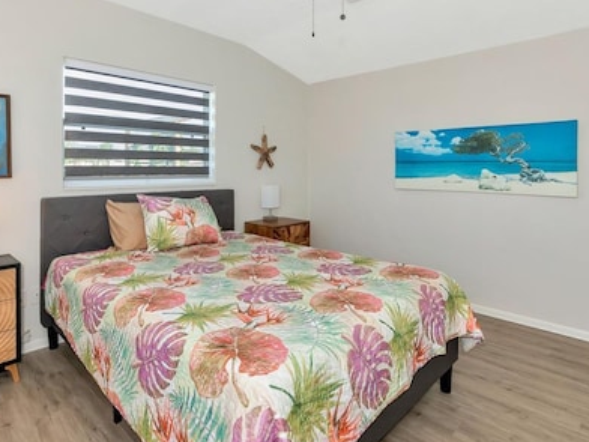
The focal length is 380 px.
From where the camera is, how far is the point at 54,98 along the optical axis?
273 centimetres

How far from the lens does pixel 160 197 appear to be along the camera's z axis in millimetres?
3179

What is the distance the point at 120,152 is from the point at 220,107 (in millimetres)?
1132

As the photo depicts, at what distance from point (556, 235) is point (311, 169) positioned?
2.63 m

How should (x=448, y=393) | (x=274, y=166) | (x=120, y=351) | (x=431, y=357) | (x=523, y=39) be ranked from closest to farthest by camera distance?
(x=120, y=351) → (x=431, y=357) → (x=448, y=393) → (x=523, y=39) → (x=274, y=166)

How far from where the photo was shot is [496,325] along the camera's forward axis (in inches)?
140

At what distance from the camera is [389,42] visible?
3.66 m

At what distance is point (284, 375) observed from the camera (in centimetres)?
128

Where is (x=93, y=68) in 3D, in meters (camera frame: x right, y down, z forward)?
(-1.67, -1.27, 2.95)

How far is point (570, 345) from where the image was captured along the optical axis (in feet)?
10.6

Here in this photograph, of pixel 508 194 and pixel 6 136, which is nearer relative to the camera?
pixel 6 136

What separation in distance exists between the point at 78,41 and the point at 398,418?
332cm

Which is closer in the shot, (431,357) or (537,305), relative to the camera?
(431,357)

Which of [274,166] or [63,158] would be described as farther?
[274,166]

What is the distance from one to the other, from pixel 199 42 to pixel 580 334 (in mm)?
4159

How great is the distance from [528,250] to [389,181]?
140 centimetres

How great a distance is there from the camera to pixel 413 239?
415 cm

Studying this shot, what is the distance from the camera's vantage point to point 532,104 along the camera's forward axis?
10.9 feet

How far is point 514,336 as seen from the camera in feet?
11.0

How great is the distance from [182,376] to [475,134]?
3302 mm

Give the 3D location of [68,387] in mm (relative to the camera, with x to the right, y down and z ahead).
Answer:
(-1422, 1021, 2401)

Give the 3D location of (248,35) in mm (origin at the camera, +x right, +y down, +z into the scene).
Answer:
(-484, -1926, 3756)

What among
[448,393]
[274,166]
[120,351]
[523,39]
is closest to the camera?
[120,351]
